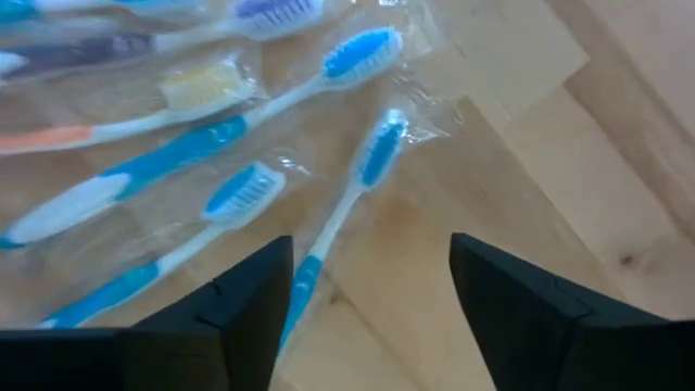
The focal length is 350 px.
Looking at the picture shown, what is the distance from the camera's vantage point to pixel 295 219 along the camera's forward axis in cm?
15.6

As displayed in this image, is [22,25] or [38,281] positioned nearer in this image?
[22,25]

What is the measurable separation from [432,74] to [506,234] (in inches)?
3.02

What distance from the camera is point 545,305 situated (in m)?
0.065

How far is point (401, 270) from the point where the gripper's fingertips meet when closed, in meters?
0.056

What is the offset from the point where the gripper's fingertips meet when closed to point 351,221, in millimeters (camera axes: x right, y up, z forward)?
(-8, 6, 47)

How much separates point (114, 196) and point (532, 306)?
0.529 ft

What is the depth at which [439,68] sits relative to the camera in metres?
0.143

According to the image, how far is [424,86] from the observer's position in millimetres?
144

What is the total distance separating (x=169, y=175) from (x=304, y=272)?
0.071m

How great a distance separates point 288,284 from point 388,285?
76 millimetres

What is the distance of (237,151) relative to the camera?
0.490ft

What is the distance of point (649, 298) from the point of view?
0.160 metres

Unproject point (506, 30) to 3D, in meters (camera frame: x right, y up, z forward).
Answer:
(0.064, 0.064, 0.140)

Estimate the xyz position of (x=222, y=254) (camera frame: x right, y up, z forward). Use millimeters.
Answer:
(-56, -28, 159)

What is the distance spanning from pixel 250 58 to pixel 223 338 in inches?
4.57

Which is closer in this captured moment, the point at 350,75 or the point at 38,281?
the point at 350,75

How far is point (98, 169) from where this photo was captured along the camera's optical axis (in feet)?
0.495

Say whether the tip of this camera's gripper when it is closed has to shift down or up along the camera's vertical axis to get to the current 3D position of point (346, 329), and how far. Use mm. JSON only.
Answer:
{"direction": "down", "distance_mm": 47}

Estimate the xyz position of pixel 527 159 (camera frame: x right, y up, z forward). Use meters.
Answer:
(0.077, 0.014, 0.149)

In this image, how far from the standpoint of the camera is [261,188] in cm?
14.9

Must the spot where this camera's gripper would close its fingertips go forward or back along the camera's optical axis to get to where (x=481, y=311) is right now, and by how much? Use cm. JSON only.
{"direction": "back", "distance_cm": 2.2}

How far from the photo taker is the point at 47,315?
16.5 centimetres

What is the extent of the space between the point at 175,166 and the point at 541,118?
0.155 metres

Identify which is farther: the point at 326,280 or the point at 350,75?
the point at 326,280
